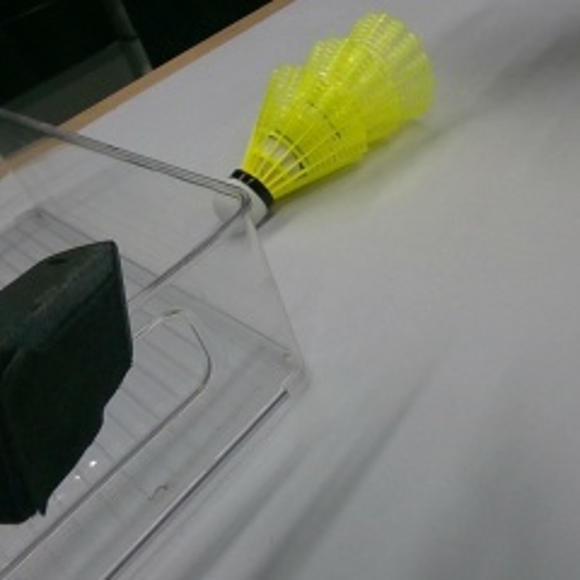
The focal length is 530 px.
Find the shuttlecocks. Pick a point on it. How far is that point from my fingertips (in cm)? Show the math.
Where the fingertips would meet: at (368, 299), depth ≈ 11.2 cm
Shuttlecocks: at (341, 102), depth ≈ 26.8 cm
Forward = object depth − fingertip depth = 26.8 − 11.2 = 15.6 cm
Right of the fingertips ≈ 0.1 cm
Down from the fingertips ≈ -9.8 cm
Straight-line distance = √(forward² + right² + down²) = √(15.6² + 0.1² + (-9.8)²) = 18.4 cm
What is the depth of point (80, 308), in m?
0.08
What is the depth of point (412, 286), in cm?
22.0
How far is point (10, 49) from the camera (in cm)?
156.1
